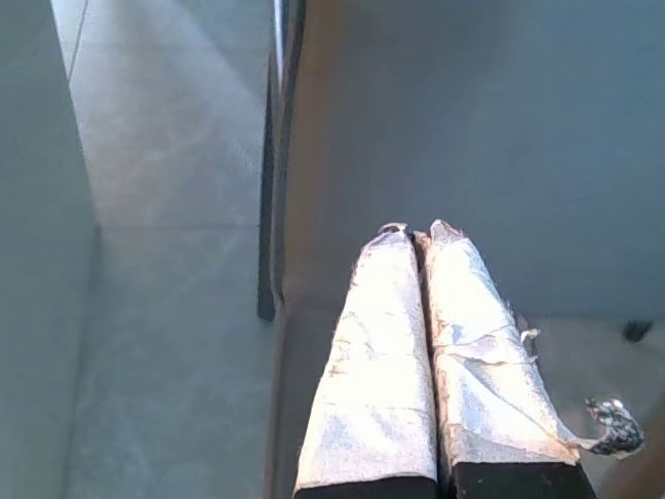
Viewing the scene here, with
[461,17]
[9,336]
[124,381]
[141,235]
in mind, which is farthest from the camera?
[141,235]

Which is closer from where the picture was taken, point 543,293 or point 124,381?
point 543,293

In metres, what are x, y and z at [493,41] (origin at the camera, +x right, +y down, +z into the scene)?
(0.065, -0.084, 0.273)

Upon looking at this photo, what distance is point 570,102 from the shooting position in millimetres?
294

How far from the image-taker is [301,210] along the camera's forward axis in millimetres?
341

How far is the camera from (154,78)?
1.493 metres

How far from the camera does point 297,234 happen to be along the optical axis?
353 mm

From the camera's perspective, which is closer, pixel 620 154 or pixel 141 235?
pixel 620 154

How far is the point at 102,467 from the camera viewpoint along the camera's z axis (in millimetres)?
861

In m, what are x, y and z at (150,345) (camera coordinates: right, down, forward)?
(-0.269, 0.143, 1.003)

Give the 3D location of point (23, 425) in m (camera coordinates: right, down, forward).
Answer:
(-0.314, 0.179, 0.683)

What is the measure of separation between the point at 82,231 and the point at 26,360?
1.171 ft

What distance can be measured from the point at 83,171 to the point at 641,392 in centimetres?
94.5

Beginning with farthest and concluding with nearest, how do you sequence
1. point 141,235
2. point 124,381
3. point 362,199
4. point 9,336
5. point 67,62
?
1. point 67,62
2. point 141,235
3. point 124,381
4. point 9,336
5. point 362,199

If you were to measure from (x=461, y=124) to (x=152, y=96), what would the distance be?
125.0cm

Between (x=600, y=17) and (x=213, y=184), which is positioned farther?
(x=213, y=184)

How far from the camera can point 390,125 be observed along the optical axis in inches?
11.86

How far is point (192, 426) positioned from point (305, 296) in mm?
597

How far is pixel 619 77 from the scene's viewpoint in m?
0.286

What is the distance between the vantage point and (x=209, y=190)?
125.8 centimetres

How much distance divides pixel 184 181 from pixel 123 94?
1.000ft

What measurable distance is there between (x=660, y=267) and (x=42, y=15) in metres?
0.765

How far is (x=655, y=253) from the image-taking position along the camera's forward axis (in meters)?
0.367
